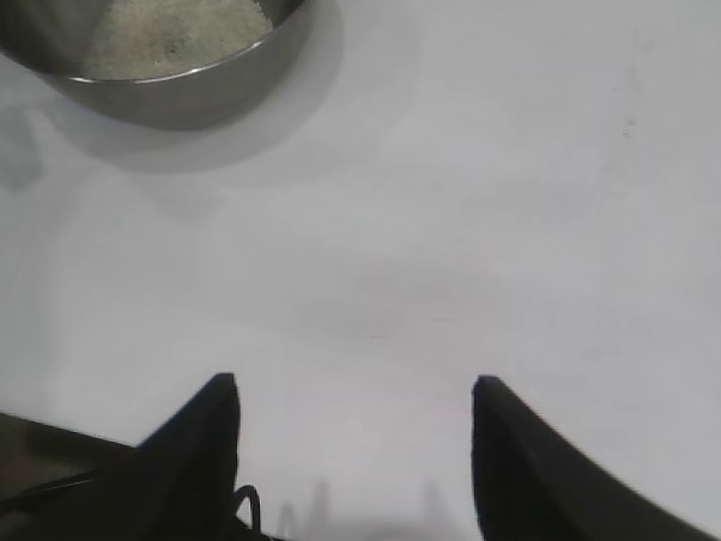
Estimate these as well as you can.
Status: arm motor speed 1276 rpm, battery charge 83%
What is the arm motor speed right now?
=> The arm motor speed is 1276 rpm.
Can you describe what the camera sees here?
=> The view looks down on a pale, mostly bare surface with a few faint marks. A rounded metal vessel with pale, grainy contents is partly visible at the top left. Two dark gripper fingers reach in from the bottom, and a thin black cable shows near the left one.
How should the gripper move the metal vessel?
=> Grip the rim firmly and keep it level.
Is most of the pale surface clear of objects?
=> Yes, most of it is empty.
Depth to the point at (47, 116), please. I need it in centimeters. Answer in JSON.
=> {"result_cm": 36.8}
